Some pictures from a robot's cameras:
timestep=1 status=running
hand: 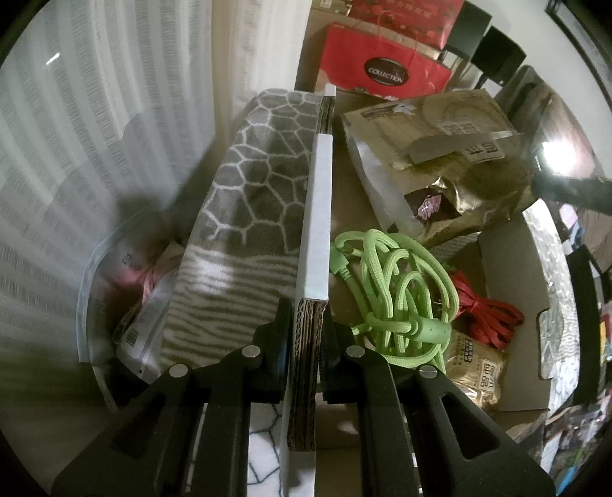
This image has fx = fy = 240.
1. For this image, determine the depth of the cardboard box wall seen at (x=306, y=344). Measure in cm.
8.8 centimetres
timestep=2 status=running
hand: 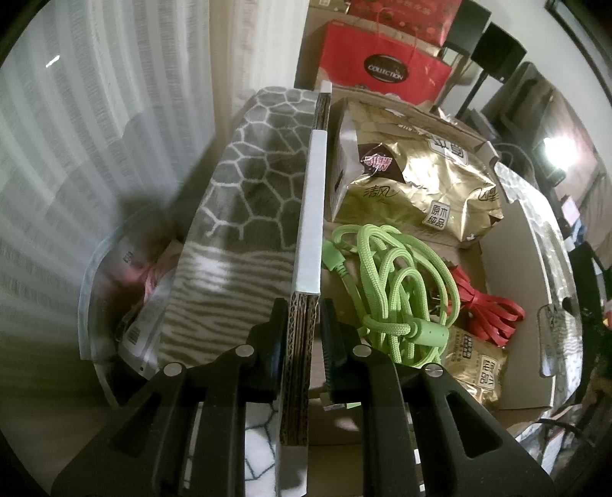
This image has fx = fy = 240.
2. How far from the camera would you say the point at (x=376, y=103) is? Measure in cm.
21.2 centimetres
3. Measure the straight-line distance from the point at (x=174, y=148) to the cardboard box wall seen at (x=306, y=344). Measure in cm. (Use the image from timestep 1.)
35.3 centimetres
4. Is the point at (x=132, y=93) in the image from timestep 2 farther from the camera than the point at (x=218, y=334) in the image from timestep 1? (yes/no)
yes
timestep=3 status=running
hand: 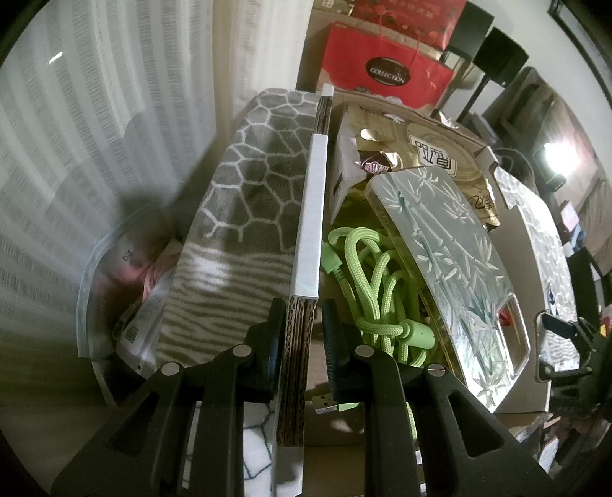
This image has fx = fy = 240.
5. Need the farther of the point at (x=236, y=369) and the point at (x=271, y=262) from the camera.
the point at (x=271, y=262)
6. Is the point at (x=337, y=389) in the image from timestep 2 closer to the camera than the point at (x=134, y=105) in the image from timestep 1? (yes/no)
yes
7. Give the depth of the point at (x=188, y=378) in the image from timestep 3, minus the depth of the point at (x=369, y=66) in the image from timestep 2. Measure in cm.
-35.6 centimetres
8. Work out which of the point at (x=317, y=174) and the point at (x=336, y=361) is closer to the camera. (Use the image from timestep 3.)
the point at (x=336, y=361)
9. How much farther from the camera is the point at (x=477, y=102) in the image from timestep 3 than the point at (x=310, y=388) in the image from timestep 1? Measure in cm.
60.3 centimetres
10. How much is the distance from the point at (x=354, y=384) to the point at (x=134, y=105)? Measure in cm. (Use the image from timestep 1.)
33.7 centimetres
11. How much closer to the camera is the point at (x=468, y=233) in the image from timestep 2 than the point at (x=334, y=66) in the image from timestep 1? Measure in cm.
24.0 centimetres
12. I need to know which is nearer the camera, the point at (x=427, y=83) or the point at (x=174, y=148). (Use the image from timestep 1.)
the point at (x=174, y=148)
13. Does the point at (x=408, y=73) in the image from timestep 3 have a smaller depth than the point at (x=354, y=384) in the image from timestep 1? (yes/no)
no
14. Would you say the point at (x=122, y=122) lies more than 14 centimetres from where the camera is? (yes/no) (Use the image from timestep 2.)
yes
